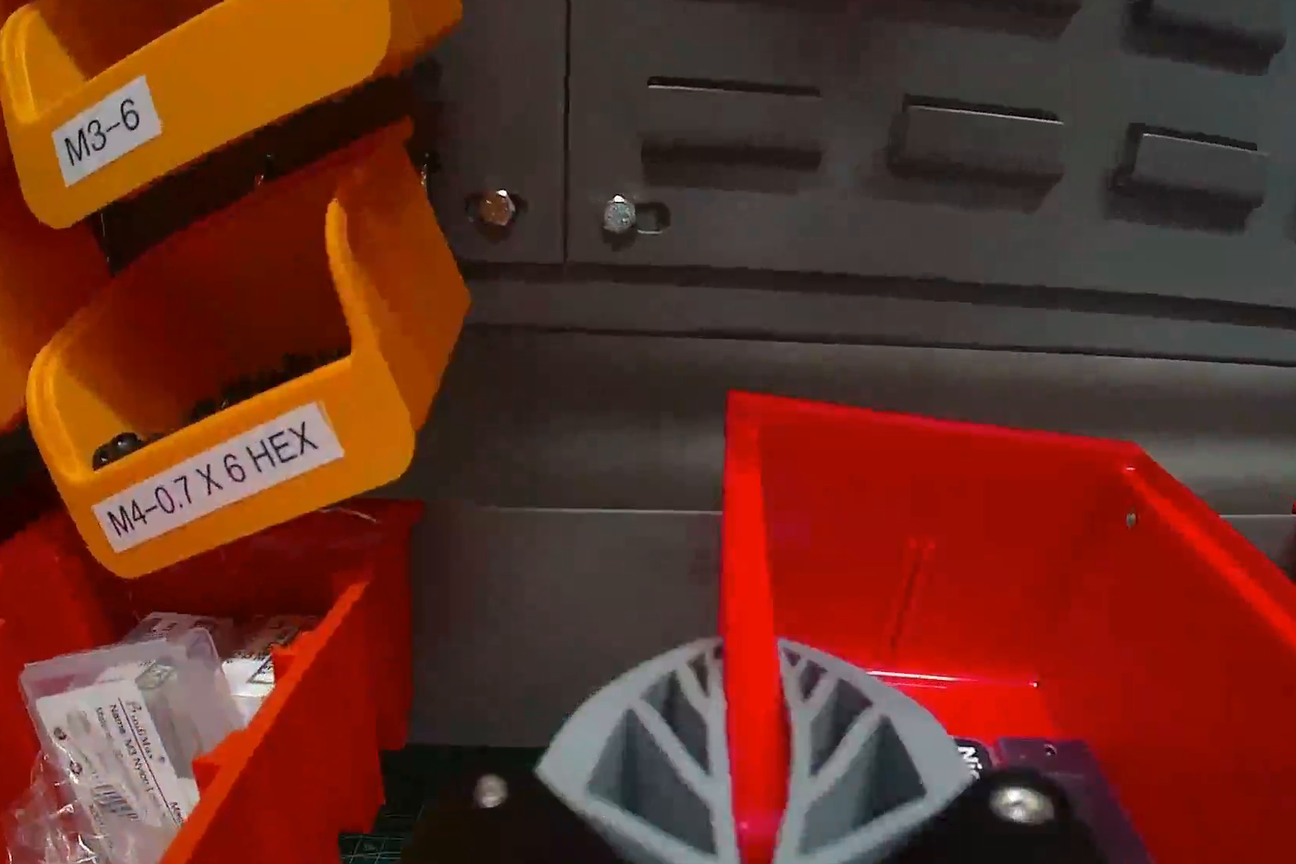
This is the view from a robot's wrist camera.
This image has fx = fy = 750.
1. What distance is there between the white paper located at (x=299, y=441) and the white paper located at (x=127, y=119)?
Looks like 7.0 cm.
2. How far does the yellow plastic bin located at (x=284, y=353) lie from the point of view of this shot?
Roughly 20.2 cm from the viewpoint.
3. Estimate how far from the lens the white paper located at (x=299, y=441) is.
Depth: 14.1 cm.
